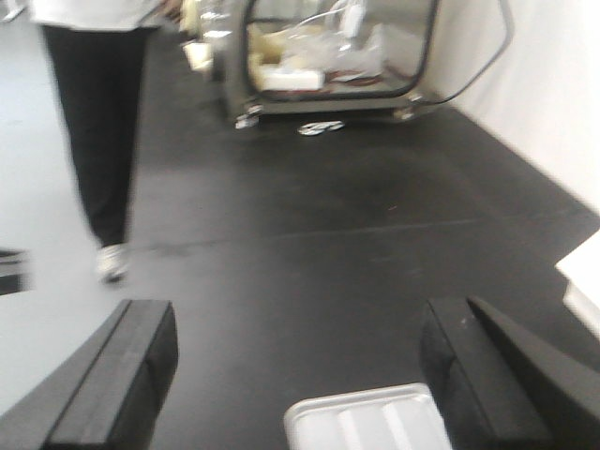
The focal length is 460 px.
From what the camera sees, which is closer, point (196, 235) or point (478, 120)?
point (196, 235)

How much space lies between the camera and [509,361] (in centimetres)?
9.1

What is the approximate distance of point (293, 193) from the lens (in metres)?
0.77

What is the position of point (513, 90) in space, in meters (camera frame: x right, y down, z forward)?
(0.440, -0.247, 0.964)

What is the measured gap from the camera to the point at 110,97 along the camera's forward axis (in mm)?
1524

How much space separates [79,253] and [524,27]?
1589mm

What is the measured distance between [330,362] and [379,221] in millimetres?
285

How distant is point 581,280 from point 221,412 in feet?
1.44

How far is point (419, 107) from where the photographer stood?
1.03 meters

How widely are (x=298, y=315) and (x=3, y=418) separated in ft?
1.57

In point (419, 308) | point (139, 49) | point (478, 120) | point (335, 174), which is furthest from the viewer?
point (139, 49)

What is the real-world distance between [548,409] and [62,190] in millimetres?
2276

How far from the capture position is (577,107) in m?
0.82

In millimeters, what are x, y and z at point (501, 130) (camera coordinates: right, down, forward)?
(432, -171, 1004)

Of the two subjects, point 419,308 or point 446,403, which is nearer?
point 446,403

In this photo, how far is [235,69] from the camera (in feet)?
2.92

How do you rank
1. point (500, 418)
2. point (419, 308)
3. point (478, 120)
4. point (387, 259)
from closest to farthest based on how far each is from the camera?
point (500, 418) → point (419, 308) → point (387, 259) → point (478, 120)

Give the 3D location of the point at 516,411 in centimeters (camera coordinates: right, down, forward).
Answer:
(3.7, 3.5, 8.1)

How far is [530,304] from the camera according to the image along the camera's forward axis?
0.58 m

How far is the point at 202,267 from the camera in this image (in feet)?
1.98

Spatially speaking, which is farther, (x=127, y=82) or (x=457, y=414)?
(x=127, y=82)

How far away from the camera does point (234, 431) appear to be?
16.54 inches

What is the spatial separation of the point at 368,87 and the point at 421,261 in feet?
1.66
